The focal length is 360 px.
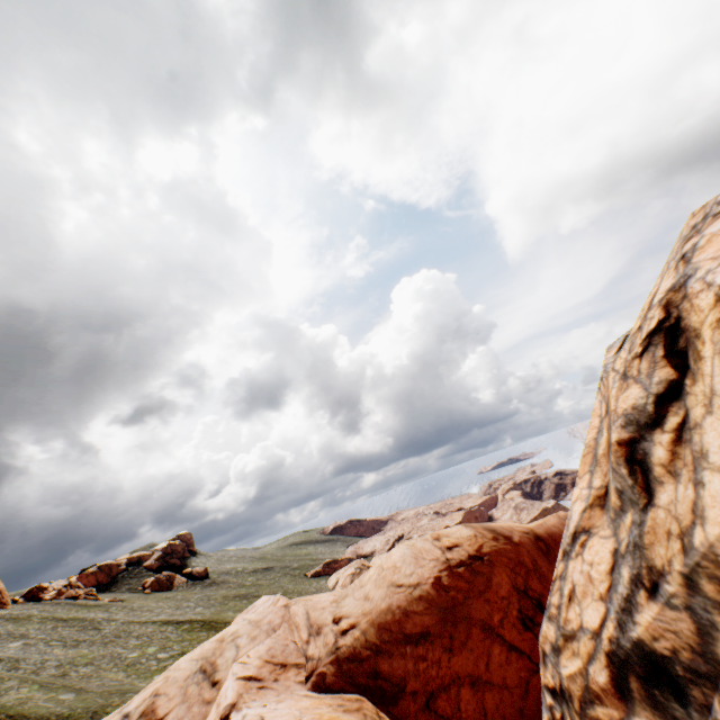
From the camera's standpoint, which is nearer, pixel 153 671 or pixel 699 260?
pixel 699 260

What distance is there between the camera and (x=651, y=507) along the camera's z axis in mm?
6688

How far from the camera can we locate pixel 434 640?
12.2 metres

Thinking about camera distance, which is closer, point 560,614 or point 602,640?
point 602,640

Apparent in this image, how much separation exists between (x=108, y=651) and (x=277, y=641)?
145 ft

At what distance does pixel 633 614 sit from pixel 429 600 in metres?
8.27

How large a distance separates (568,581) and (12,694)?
33965 millimetres

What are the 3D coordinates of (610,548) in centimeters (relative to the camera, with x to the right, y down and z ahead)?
(517, 390, 744)

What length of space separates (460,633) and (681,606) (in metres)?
8.80

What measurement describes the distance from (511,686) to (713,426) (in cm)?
1109

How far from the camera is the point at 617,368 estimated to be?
837 cm

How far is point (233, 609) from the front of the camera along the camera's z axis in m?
63.1

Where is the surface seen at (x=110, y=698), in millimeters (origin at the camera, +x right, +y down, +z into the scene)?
(-16364, 22200, 23641)

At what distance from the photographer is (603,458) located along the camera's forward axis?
8.77 m

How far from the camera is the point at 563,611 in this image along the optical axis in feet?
26.4

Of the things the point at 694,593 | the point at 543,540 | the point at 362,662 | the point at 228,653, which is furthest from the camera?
the point at 543,540

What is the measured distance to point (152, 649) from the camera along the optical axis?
142ft

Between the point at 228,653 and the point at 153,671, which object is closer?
the point at 228,653

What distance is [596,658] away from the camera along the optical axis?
682 cm

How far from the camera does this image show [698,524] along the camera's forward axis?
18.2ft

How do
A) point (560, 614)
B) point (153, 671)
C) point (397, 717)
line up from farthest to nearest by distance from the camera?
point (153, 671), point (397, 717), point (560, 614)

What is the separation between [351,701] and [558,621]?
281 inches

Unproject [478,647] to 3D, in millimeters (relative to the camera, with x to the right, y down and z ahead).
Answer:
(3985, 9650, 12086)
